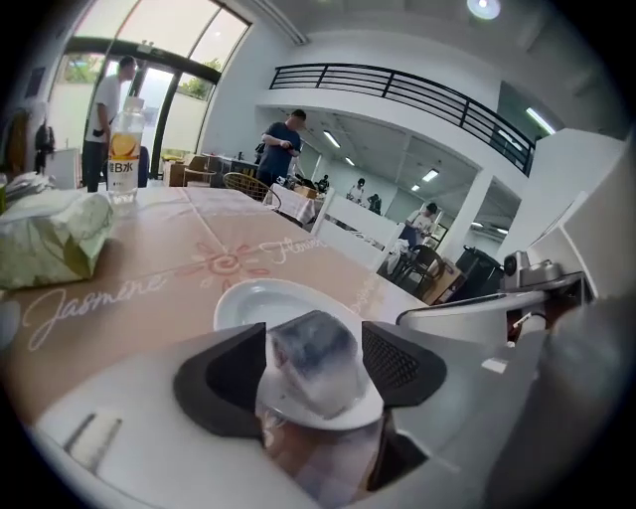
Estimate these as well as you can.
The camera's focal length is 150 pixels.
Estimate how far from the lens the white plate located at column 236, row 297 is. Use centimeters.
12.0 cm

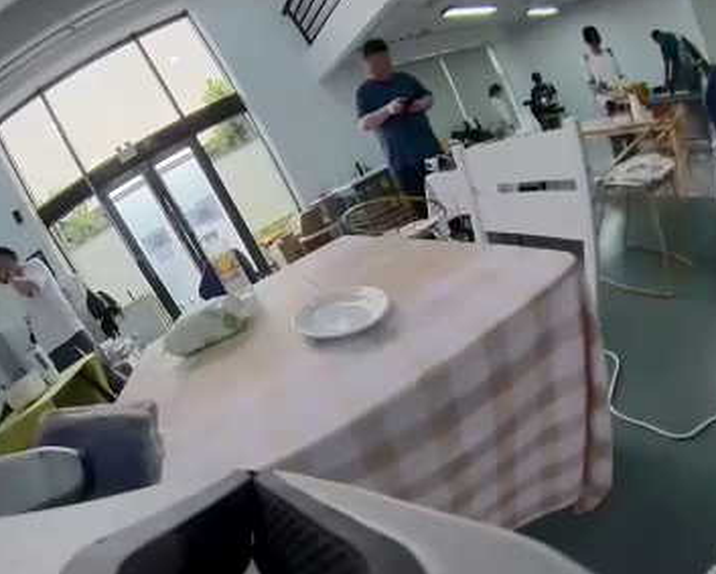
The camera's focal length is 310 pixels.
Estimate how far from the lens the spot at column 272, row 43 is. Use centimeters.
387.7 cm

